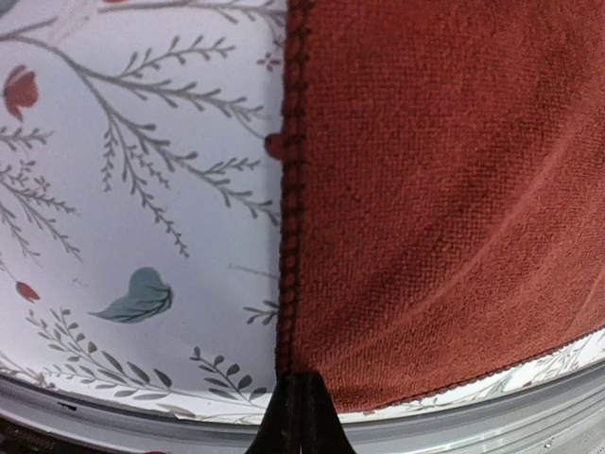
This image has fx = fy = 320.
| measured distance the surface at (469, 283) to the surface at (265, 165) | 6.4 cm |
| measured depth of the surface at (275, 247) | 7.2 cm |
| straight-line distance the surface at (165, 263) to the surface at (128, 306) | 2.0 cm |
| distance from camera to the surface at (165, 263) | 7.1 cm |
| Euclidean distance the surface at (362, 310) to the surface at (527, 259) | 5.5 cm |
